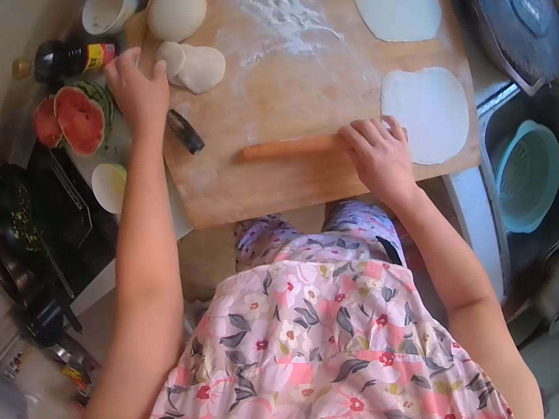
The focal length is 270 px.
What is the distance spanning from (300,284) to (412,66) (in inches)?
14.46

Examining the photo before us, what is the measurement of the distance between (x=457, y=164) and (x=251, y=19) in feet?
1.396

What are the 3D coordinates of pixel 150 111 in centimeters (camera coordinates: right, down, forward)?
(-16.0, -12.0, 28.5)

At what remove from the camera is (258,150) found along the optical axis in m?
0.405

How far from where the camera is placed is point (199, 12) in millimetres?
315

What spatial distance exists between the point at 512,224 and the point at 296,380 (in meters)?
0.805

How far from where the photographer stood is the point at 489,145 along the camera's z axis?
51.2 cm

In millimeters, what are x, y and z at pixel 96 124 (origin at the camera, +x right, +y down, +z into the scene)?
(-339, -154, 387)

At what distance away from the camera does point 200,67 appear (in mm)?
364

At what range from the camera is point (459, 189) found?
44.9cm

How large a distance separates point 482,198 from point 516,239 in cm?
37.5

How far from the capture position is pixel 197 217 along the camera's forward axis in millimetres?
493

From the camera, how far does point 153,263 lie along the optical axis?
0.933 feet

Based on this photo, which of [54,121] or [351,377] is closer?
[351,377]

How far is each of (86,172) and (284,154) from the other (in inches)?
19.79

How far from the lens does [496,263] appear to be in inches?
19.78

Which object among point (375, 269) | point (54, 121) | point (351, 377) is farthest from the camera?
point (54, 121)

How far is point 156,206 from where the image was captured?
297mm

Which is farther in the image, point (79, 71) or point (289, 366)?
point (79, 71)

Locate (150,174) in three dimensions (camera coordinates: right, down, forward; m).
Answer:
(-0.156, -0.041, 0.291)

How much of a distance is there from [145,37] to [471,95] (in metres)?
0.576

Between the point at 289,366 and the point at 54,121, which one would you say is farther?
the point at 54,121

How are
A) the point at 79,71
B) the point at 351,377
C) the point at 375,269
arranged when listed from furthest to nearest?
the point at 79,71 → the point at 375,269 → the point at 351,377
